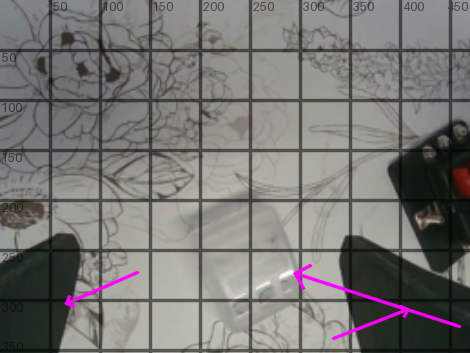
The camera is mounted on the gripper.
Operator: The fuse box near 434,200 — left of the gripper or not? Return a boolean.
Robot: False
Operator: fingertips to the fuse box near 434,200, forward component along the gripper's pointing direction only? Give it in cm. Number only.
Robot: 10.3
